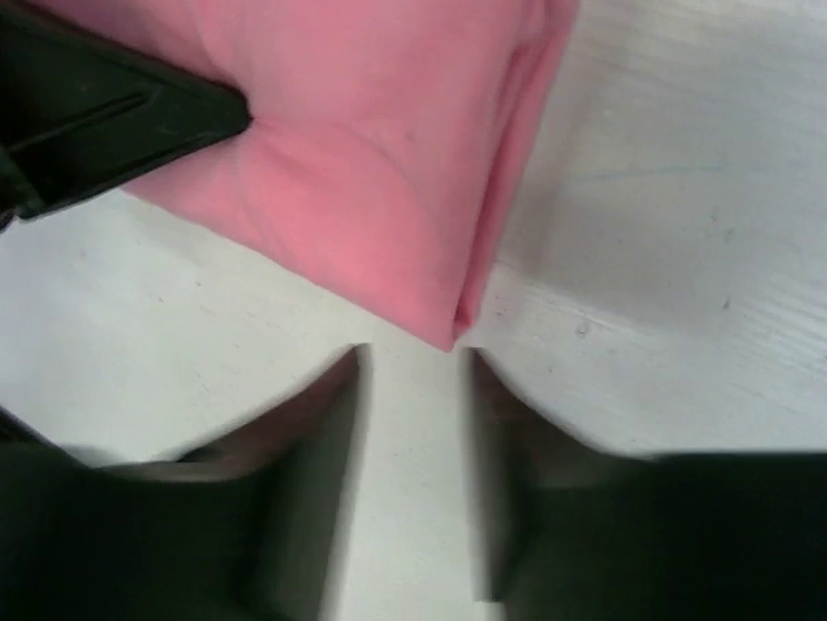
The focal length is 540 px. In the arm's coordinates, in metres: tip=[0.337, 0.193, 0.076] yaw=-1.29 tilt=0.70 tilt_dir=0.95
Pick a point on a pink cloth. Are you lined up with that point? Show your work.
Pink cloth: at (397, 81)
Where the gripper would land, going straight down: (479, 309)
Offset right in the picture ≈ -0.028 m
Offset up in the picture ≈ 0.074 m
Picture right, in the arm's axes = (cos(yaw), sin(yaw)) = (cos(-1.29), sin(-1.29)) = (0.277, -0.961)
Picture up, in the arm's axes = (-sin(yaw), cos(yaw)) = (0.961, 0.277)
Move = offset right × picture right + offset up × picture up = -0.028 × (0.277, -0.961) + 0.074 × (0.961, 0.277) = (0.063, 0.047) m
Goal = tip + move = (0.337, 0.193) + (0.063, 0.047) = (0.400, 0.240) m
Distance to move = √(0.063² + 0.047²) = 0.079 m
Lined up (within 0.02 m)? 0.079 ≥ 0.02, so no
